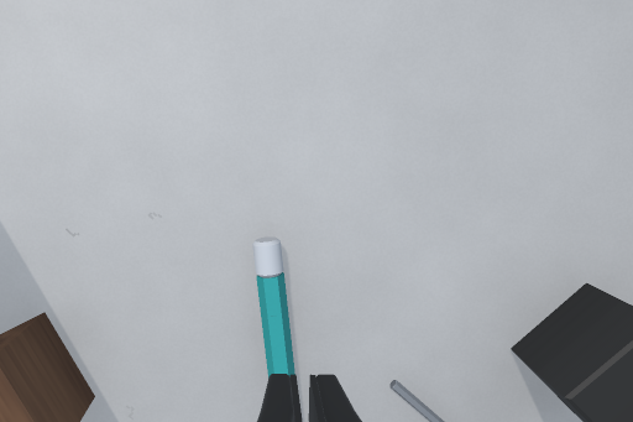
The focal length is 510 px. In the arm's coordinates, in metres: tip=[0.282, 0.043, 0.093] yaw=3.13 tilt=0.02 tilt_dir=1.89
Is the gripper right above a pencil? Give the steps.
Pencil: at (275, 317)
Where the gripper would land: (292, 331)
Offset right in the picture: about -0.005 m
Offset up in the picture: about 0.008 m
Picture right, in the arm's axes = (cos(yaw), sin(yaw)) = (cos(3.13), sin(3.13)) = (-1.000, 0.012)
Picture up, in the arm's axes = (-sin(yaw), cos(yaw)) = (-0.012, -1.000)
Move = offset right * picture right + offset up * picture up = -0.005 * (-1.000, 0.012) + 0.008 * (-0.012, -1.000) = (0.005, -0.008) m
New position = tip + move = (0.282, 0.043) + (0.005, -0.008) = (0.287, 0.035) m
Length of the move = sqrt(0.005^2 + (-0.008)^2) = 0.009 m
Lined up (within 0.02 m)? 0.009 < 0.02, so yes
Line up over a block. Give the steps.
Block: at (599, 368)
Where the gripper would land: (292, 331)
Offset right in the picture: about 0.078 m
Offset up in the picture: about 0.004 m
Picture right, in the arm's axes = (cos(yaw), sin(yaw)) = (cos(3.13), sin(3.13)) = (-1.000, 0.012)
Picture up, in the arm's axes = (-sin(yaw), cos(yaw)) = (-0.012, -1.000)
Move = offset right * picture right + offset up * picture up = 0.078 * (-1.000, 0.012) + 0.004 * (-0.012, -1.000) = (-0.078, -0.003) m
New position = tip + move = (0.282, 0.043) + (-0.078, -0.003) = (0.204, 0.040) m
Length of the move = sqrt((-0.078)^2 + (-0.003)^2) = 0.078 m
Lined up to begin with (within 0.02 m)? 0.078 >= 0.02, so no
